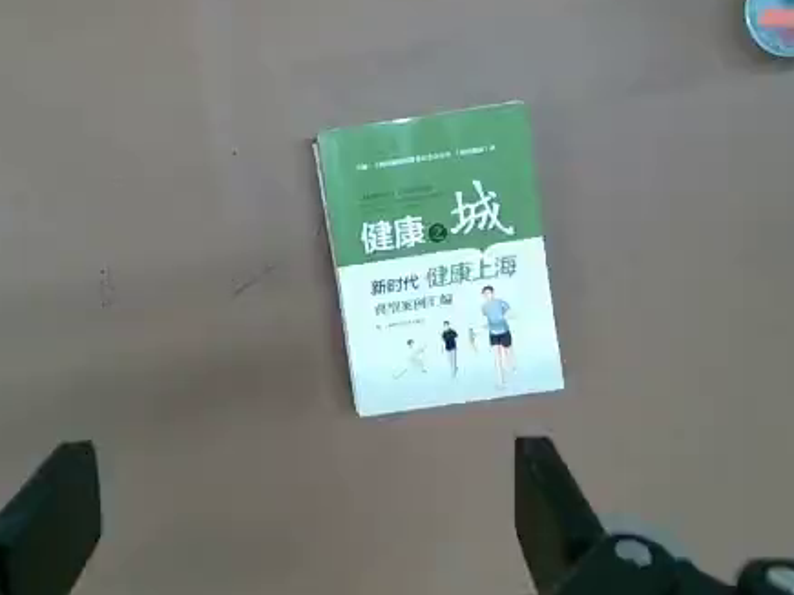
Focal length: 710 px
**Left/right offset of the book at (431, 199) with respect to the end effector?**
Right: 0.073 m

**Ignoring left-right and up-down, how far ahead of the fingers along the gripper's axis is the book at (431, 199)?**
0.430 m

